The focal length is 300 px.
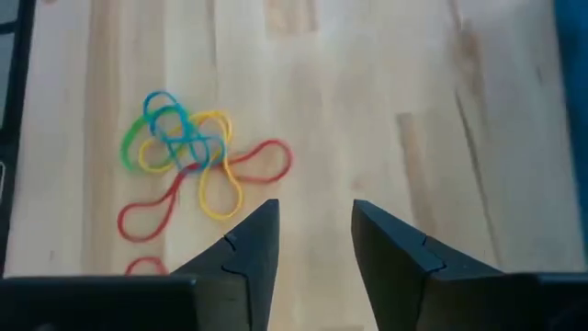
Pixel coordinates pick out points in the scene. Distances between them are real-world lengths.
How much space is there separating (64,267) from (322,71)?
25.0 cm

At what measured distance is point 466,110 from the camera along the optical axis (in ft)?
0.680

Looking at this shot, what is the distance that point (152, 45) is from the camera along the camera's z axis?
0.860 feet

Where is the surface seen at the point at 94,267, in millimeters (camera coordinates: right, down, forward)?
(-150, 78, 226)

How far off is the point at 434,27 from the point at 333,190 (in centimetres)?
14.5

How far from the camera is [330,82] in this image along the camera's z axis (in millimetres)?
228

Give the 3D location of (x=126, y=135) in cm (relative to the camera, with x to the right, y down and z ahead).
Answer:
(-13.6, -2.3, 24.5)

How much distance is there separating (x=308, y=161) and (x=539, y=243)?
15.3cm

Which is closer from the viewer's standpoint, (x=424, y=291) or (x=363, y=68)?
(x=424, y=291)

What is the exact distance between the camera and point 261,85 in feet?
0.776

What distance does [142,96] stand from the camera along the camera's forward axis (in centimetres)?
25.2

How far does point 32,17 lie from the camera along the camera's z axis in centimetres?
29.3

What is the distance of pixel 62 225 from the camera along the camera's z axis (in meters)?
0.237

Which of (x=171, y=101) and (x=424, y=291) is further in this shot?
(x=171, y=101)

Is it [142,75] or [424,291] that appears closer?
[424,291]

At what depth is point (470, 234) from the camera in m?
0.190

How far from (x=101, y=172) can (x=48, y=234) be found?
64mm
